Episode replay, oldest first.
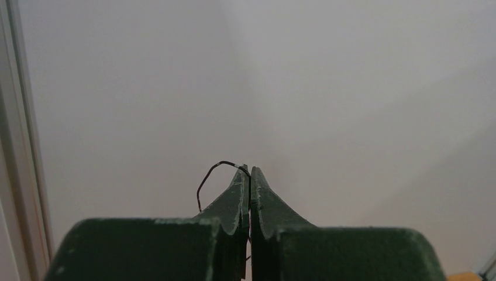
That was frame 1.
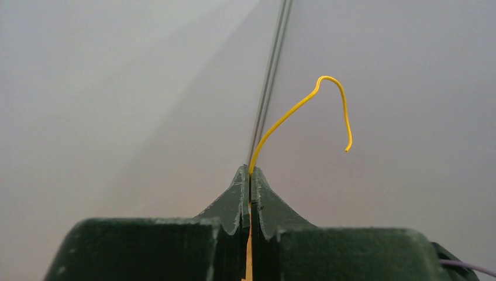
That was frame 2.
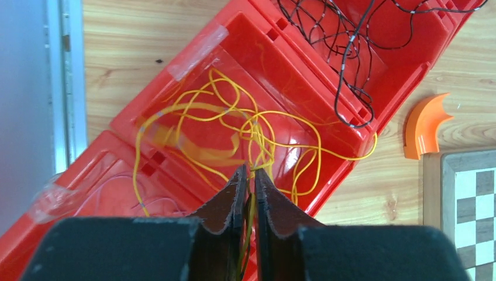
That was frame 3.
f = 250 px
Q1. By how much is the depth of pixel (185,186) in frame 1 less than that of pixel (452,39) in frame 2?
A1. 26.8 cm

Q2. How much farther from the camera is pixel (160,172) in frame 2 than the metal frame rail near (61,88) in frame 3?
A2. 42.6 cm

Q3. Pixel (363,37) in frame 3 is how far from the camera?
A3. 26.9 cm

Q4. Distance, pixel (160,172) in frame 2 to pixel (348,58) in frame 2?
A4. 64.6 cm

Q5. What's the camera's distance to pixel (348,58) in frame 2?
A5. 77.8 cm

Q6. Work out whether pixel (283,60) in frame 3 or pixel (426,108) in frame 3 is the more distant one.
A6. Pixel (426,108) in frame 3

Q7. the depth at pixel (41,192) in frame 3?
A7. 14.5 cm

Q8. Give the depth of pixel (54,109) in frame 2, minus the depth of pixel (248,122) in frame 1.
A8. 6.4 cm

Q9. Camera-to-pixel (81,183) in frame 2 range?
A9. 50.0 cm

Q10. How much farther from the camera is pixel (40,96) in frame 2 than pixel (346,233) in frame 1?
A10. 35.9 cm

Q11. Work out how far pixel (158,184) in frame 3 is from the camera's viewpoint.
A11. 15.9 cm

